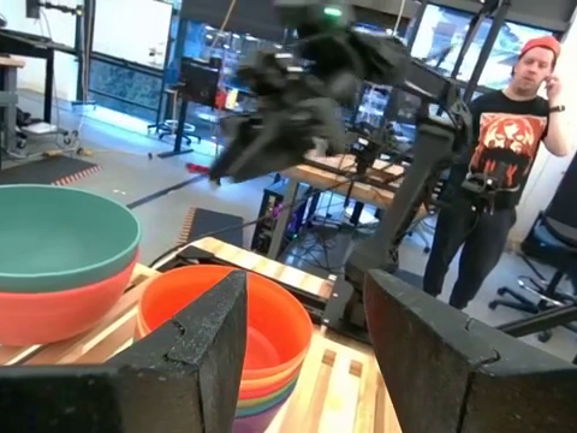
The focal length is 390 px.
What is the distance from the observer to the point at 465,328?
0.071m

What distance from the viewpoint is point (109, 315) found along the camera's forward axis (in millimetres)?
349

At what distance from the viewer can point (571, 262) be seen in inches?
130.45

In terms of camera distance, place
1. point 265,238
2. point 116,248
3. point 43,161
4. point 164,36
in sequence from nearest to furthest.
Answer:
1. point 116,248
2. point 265,238
3. point 43,161
4. point 164,36

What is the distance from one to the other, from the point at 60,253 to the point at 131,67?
16.976ft

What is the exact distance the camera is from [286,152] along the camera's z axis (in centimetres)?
38.9

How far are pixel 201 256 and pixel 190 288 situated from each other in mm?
530

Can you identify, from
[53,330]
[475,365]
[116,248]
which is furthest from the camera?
[116,248]

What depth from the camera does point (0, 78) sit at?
312.5cm

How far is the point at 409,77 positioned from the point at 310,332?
343 mm

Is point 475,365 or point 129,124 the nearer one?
point 475,365

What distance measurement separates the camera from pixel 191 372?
0.055 m

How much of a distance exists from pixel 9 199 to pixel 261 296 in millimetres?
230

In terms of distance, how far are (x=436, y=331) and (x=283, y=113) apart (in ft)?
1.159

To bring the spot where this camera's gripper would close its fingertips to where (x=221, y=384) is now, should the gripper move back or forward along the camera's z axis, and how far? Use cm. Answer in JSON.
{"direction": "back", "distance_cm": 3.9}

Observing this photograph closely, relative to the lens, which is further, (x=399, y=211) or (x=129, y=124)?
(x=129, y=124)

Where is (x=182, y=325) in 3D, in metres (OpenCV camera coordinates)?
(-0.020, 0.020, 0.070)

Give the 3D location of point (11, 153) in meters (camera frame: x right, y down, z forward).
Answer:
(-2.342, -0.534, 3.159)

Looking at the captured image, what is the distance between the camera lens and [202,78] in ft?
13.901

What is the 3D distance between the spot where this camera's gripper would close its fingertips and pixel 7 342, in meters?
0.270

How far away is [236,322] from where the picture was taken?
8.3cm

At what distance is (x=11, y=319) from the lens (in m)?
0.252

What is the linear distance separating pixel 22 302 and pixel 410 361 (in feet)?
0.857

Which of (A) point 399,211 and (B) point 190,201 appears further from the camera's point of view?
(B) point 190,201

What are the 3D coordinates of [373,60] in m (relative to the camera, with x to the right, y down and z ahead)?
(0.092, -0.170, 0.428)

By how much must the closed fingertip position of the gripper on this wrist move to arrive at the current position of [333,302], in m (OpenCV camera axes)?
(0.084, 0.152, 0.672)

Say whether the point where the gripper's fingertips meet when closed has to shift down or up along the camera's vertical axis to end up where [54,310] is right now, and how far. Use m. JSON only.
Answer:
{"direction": "down", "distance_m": 0.046}
